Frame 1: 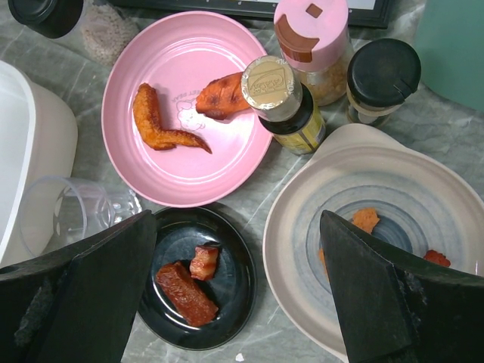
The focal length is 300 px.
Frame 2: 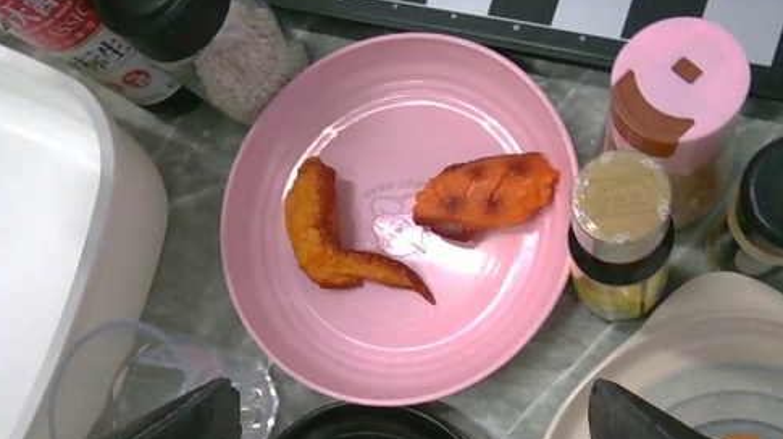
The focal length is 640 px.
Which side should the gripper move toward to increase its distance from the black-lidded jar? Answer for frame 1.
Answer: Left.
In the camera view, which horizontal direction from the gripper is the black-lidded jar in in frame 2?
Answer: Left.
